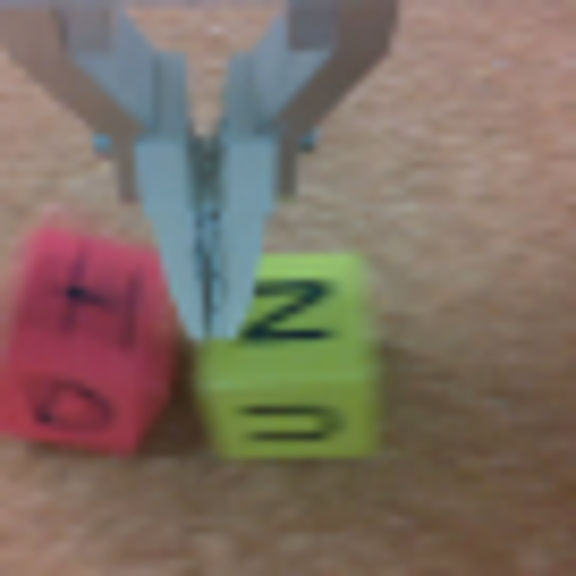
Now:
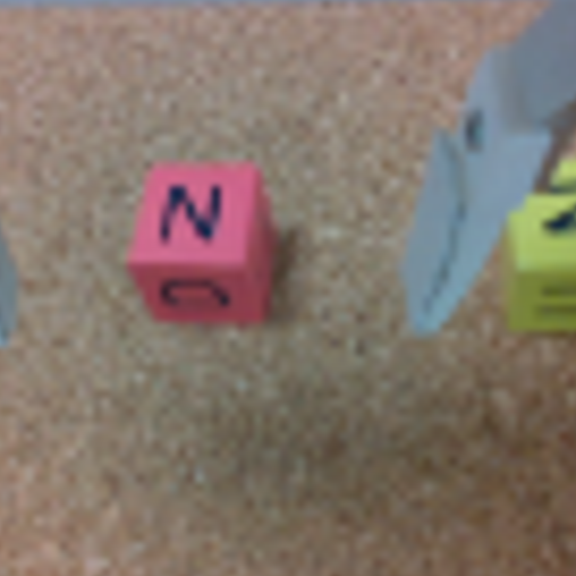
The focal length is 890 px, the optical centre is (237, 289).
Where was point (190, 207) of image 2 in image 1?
out of view
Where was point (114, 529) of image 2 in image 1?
out of view
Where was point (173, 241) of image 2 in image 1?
out of view
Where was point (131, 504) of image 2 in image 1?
out of view
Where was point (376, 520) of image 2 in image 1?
out of view
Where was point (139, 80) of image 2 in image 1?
out of view
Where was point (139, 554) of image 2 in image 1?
out of view
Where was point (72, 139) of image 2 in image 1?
out of view
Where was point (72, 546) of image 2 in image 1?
out of view
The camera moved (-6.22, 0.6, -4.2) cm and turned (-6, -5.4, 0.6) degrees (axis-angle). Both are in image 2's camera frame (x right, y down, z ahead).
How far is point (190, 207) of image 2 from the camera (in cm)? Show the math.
Match in image 1: out of view, so can't triangulate
Depth by eye ~ 25.5 cm
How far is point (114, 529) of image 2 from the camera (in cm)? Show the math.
Match in image 1: out of view, so can't triangulate
Depth by eye ~ 24.7 cm
